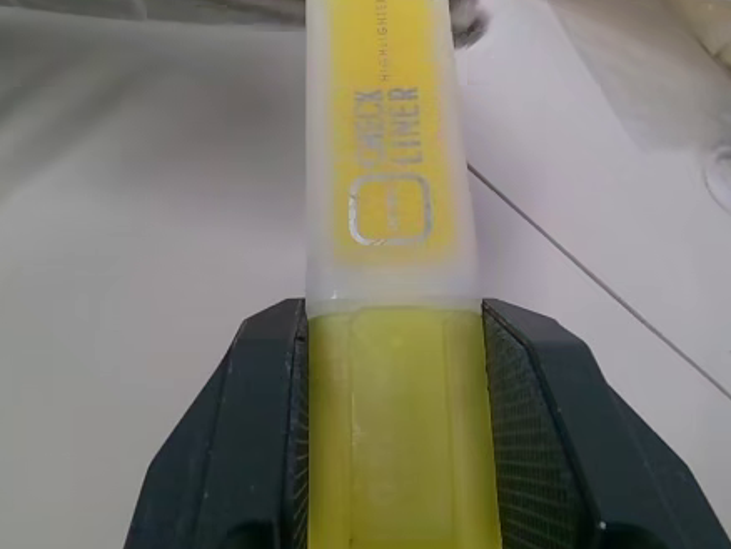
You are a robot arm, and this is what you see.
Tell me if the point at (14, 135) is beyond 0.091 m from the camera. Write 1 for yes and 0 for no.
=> 1
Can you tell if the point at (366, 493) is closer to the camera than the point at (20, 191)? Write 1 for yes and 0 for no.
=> 1
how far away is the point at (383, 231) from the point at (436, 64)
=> ~0.033 m.
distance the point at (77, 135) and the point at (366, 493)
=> ~0.176 m.
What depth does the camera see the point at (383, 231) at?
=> ~0.096 m.
